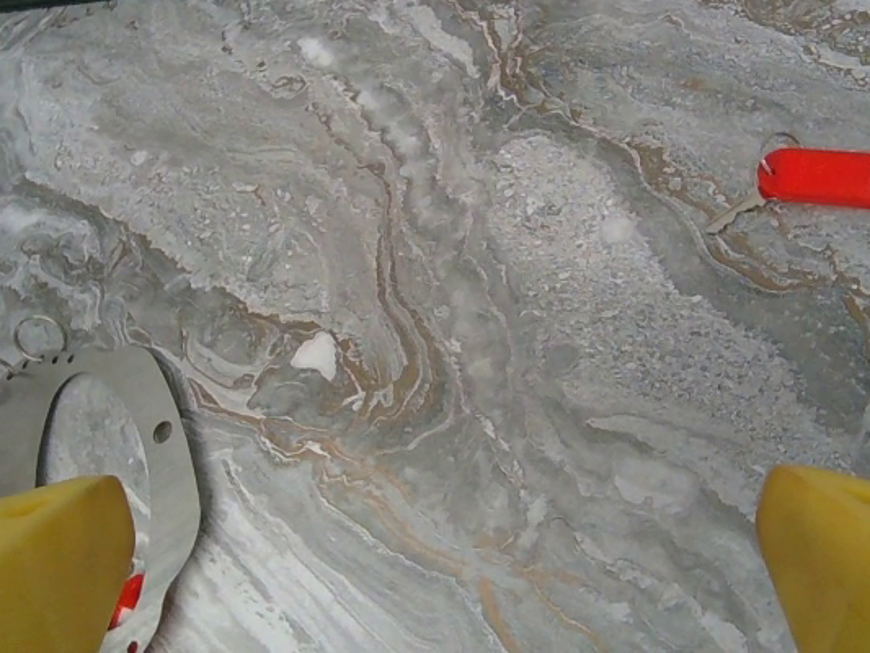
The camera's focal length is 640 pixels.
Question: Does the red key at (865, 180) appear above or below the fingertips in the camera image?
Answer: In the camera image, the red key at (865, 180) is above the fingertips.

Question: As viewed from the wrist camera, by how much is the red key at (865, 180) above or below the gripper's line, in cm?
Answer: Approximately 0.5 cm up.

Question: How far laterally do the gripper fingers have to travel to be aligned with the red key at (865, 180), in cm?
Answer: Roughly 14.6 cm to the right for the red key at (865, 180).

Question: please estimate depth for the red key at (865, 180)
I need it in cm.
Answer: The red key at (865, 180) sits about 21.6 cm away.

